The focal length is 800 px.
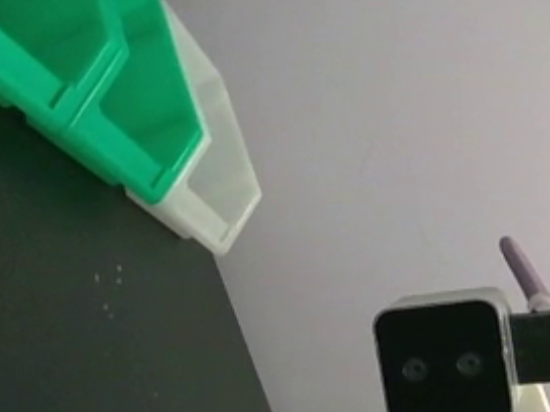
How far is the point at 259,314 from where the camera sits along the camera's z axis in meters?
0.829

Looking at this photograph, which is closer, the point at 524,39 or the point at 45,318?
the point at 45,318

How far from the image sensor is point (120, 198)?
627 mm

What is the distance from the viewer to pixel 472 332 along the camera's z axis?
0.777 ft

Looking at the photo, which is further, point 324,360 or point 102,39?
point 324,360

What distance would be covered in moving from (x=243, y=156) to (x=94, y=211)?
0.653 ft

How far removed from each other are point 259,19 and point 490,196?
0.321m

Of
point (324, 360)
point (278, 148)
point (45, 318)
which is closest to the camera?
point (45, 318)

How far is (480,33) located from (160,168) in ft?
1.318

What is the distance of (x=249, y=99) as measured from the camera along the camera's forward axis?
34.92 inches

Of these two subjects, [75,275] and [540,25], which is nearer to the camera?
[75,275]

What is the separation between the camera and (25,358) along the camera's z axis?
1.375 ft

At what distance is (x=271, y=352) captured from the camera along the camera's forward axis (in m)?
0.816

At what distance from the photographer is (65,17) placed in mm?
533

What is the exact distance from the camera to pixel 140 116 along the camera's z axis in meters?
0.640

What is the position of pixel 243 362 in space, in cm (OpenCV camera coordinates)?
(-2.8, 14.1, 72.5)

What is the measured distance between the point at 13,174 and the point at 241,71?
1.432 ft

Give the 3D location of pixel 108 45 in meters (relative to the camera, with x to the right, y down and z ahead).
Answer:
(-0.098, -0.095, 0.518)

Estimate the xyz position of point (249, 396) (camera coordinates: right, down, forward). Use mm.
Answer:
(-22, 168, 701)

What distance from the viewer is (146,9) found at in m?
0.683

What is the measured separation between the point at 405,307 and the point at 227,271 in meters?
0.611

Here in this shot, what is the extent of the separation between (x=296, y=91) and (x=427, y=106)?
0.142 m

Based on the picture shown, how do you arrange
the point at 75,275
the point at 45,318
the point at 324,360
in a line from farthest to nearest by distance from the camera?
the point at 324,360
the point at 75,275
the point at 45,318
